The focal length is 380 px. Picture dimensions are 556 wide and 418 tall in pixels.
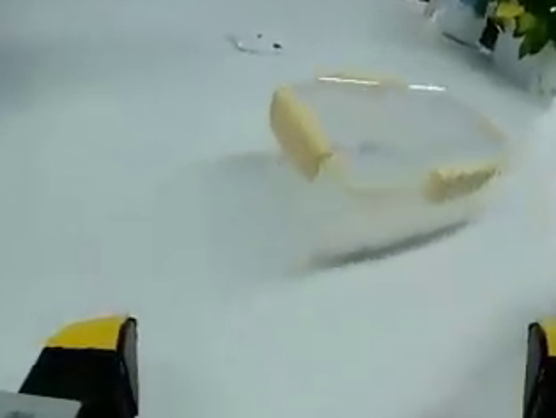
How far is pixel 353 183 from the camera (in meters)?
0.192

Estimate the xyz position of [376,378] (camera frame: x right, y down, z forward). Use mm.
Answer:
(48, 91, 180)

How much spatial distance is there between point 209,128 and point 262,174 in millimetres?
66

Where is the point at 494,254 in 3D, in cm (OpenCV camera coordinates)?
(17.0, 4.2, 26.4)

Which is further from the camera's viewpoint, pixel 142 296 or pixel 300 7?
pixel 300 7

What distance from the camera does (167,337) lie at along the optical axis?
0.578 ft

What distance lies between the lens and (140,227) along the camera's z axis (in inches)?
8.66

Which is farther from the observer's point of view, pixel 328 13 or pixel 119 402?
pixel 328 13

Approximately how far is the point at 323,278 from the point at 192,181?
0.111 m

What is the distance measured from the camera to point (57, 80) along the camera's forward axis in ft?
1.004

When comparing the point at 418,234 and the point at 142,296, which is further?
the point at 418,234

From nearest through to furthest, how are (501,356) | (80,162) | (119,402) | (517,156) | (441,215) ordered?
(119,402) → (501,356) → (80,162) → (441,215) → (517,156)

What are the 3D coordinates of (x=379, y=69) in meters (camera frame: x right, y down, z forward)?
(0.141, -0.195, 0.489)

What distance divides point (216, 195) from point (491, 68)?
0.737 metres

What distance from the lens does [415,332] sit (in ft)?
0.670

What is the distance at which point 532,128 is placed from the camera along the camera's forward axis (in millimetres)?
485

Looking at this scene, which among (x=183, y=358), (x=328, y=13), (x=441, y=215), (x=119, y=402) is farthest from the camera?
(x=328, y=13)

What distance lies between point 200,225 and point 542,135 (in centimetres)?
54.0

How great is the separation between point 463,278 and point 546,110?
1.884ft

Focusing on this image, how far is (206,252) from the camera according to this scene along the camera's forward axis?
219mm

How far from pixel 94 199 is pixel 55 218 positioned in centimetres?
3.0

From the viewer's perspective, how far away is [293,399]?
0.166m

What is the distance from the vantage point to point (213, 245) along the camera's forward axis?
223 millimetres
